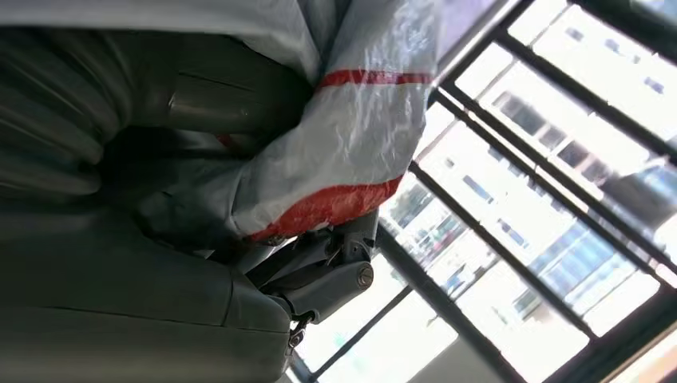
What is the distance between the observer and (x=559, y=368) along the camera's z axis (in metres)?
1.556
